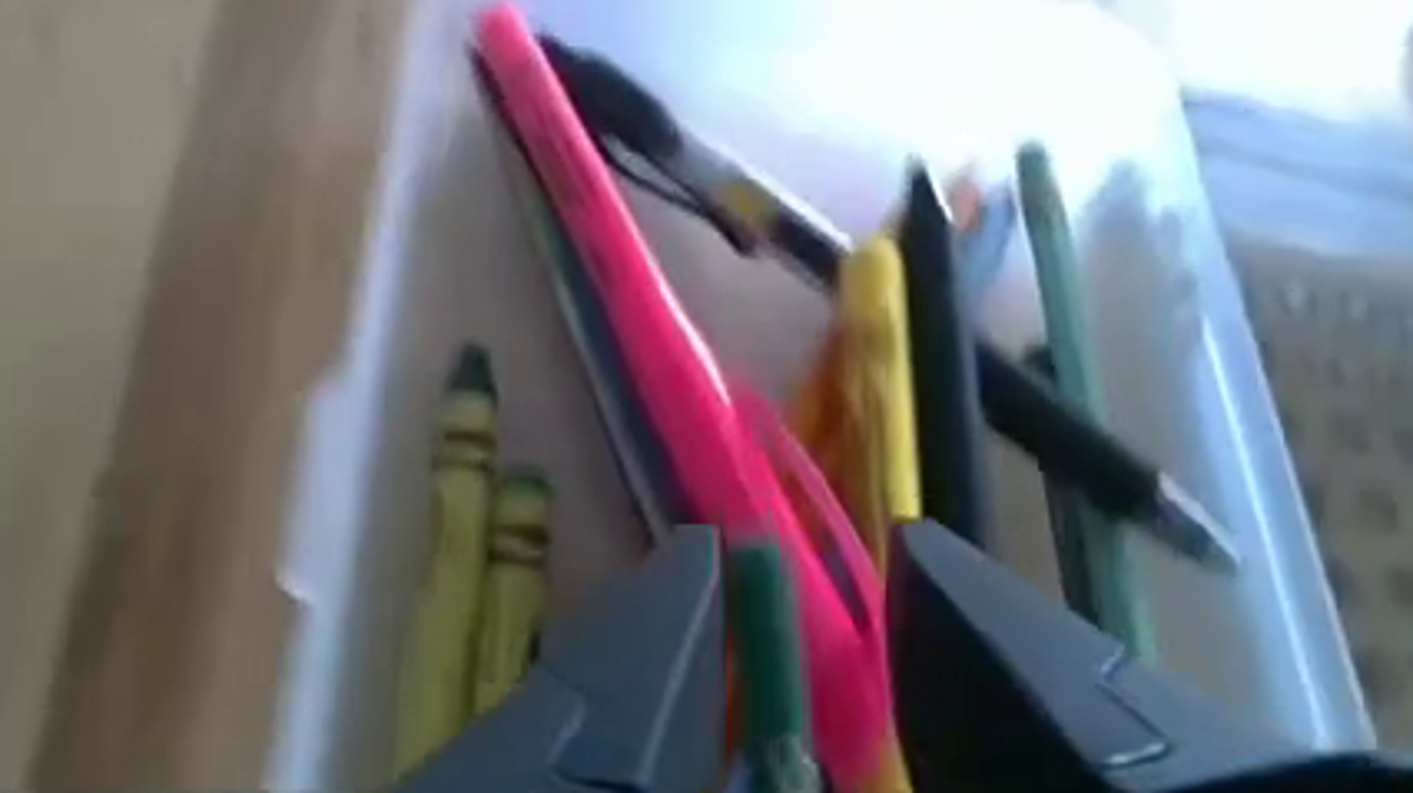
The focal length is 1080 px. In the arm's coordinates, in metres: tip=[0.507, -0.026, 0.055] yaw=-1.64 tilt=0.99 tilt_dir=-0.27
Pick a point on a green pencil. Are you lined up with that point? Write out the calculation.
Green pencil: pixel (767, 728)
Where the gripper would land, going straight down: (722, 641)
Gap right in the image ≈ 0.007 m
Gap up in the image ≈ -0.009 m
Image right, in the arm's axes = (cos(yaw), sin(yaw)) = (cos(-1.64), sin(-1.64)) = (-0.069, -0.998)
Image up, in the arm's axes = (-sin(yaw), cos(yaw)) = (0.998, -0.069)
Move = gap right × image right + gap up × image up = 0.007 × (-0.069, -0.998) + (-0.009) × (0.998, -0.069) = (-0.009, -0.006) m
Target = tip + move = (0.507, -0.026) + (-0.009, -0.006) = (0.498, -0.032) m
Distance to move = √((-0.009)² + (-0.006)²) = 0.011 m
Lined up (within 0.02 m)? 0.011 < 0.02, so yes
